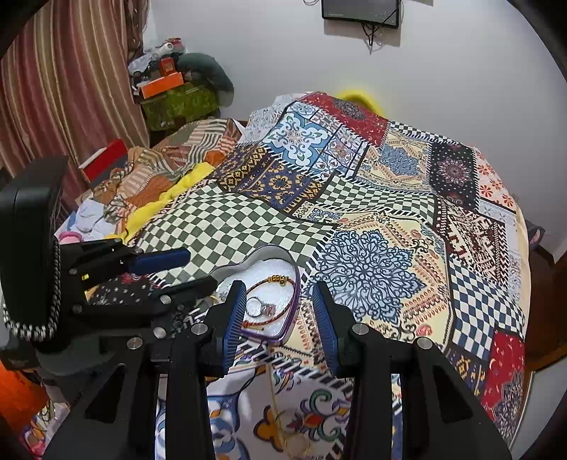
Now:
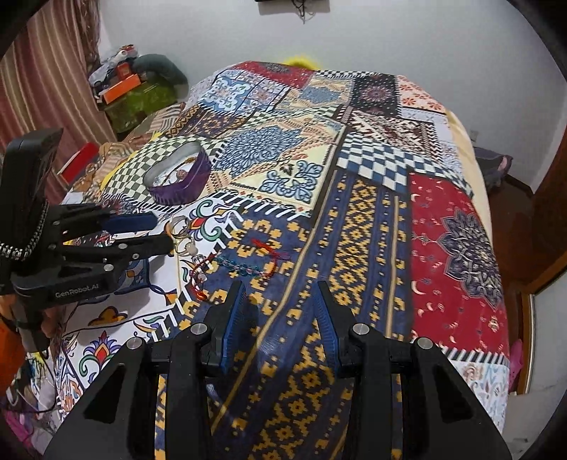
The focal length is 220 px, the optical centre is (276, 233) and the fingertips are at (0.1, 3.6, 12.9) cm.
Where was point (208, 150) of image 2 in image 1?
[295, 255]
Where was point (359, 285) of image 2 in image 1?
out of view
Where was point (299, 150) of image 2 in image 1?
[423, 315]
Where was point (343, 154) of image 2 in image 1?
[458, 323]
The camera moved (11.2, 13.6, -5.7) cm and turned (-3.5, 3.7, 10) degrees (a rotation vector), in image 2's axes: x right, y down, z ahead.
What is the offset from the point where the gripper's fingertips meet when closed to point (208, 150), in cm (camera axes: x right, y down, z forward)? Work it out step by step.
Match in image 1: (295, 255)
Lens distortion: too large to triangulate
Estimated depth ≈ 31.3 cm
Right of the camera ≈ -10.5 cm
Down from the camera ≈ -13.0 cm
Offset = (right, down, depth) - fingertips = (-10.5, -13.0, 31.3) - (0.1, 3.6, 12.9) = (-10.6, -16.6, 18.4) cm
Between the fingers? no
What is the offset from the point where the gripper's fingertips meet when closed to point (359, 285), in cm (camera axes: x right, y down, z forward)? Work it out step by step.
Match in image 1: out of view, so can't triangulate
Estimated depth ≈ 13.5 cm
Right of the camera ≈ 5.5 cm
Down from the camera ≈ 3.4 cm
Offset = (right, down, depth) - fingertips = (5.5, 3.4, 13.5) - (0.1, 3.6, 12.9) = (5.4, -0.2, 0.6) cm
Between the fingers? no
